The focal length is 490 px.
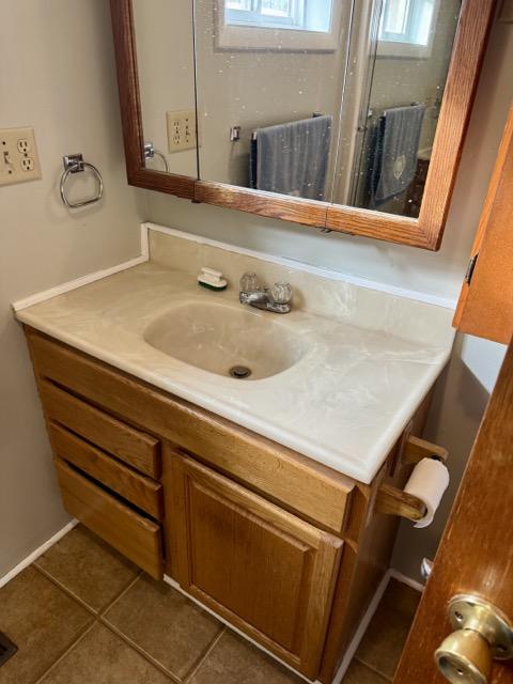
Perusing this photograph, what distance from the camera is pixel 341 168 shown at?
3.44ft

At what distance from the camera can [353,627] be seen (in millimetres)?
1259

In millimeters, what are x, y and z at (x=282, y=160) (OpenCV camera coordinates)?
(60, -417, 1126)

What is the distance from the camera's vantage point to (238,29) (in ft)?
3.60

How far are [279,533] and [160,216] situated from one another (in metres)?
0.98

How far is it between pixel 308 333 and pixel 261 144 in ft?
1.51

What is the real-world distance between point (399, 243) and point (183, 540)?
87 cm

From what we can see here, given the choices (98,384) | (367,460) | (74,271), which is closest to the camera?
(367,460)

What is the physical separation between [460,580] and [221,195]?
3.29 feet

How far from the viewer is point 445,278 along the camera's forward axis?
108 centimetres

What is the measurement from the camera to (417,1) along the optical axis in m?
0.86

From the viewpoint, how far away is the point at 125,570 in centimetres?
153

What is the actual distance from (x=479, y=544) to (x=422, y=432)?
86cm

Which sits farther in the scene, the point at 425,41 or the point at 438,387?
the point at 438,387

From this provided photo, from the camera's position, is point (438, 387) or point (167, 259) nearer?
point (438, 387)

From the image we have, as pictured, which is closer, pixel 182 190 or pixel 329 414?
pixel 329 414

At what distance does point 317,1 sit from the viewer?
971mm

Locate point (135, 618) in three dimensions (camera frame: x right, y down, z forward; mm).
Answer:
(-346, 788, 1395)

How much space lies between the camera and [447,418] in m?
1.21

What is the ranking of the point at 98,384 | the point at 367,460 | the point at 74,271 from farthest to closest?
the point at 74,271
the point at 98,384
the point at 367,460

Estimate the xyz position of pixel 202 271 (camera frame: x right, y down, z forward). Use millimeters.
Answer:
(-155, -201, 1402)

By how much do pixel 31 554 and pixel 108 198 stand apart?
1121 millimetres

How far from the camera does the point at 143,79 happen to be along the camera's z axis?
1239 millimetres
